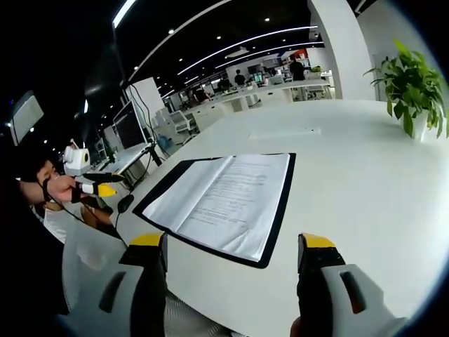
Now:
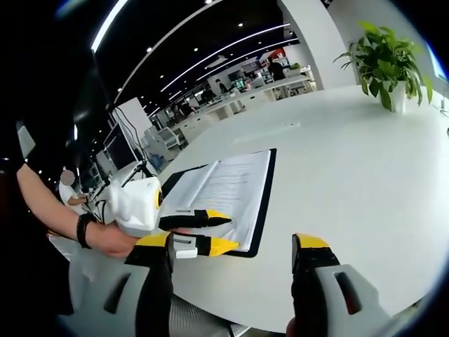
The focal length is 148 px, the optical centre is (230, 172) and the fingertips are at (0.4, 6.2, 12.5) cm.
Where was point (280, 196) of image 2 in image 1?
[298, 204]
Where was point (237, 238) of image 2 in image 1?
[248, 244]
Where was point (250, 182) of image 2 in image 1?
[266, 185]
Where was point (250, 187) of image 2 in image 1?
[265, 191]
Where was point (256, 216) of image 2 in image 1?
[271, 224]
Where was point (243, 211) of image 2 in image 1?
[257, 216]
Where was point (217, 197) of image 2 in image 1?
[230, 196]
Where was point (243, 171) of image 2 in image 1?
[259, 172]
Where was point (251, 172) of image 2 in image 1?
[268, 174]
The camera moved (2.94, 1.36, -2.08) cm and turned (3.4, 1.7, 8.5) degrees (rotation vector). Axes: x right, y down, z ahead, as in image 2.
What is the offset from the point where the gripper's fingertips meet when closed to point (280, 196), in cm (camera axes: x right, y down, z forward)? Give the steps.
Match in image 1: (298, 204)
Lens distortion: too large to triangulate
Estimated depth ≈ 26.9 cm
Right of the camera ≈ 9.6 cm
Down from the camera ≈ 4.6 cm
Offset = (right, down, depth) − fingertips = (9.6, 4.6, 26.9) − (0.4, 6.2, 12.5) = (9.2, -1.6, 14.4) cm
Is that point where the fingertips would close? no
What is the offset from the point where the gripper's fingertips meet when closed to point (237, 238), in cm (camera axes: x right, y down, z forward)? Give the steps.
Match in image 1: (248, 244)
Lens distortion: too large to triangulate
Estimated depth ≈ 22.5 cm
Right of the camera ≈ 1.1 cm
Down from the camera ≈ 10.8 cm
Offset = (right, down, depth) − fingertips = (1.1, 10.8, 22.5) − (0.4, 6.2, 12.5) = (0.7, 4.6, 10.0) cm
Is that point where the fingertips would close? no
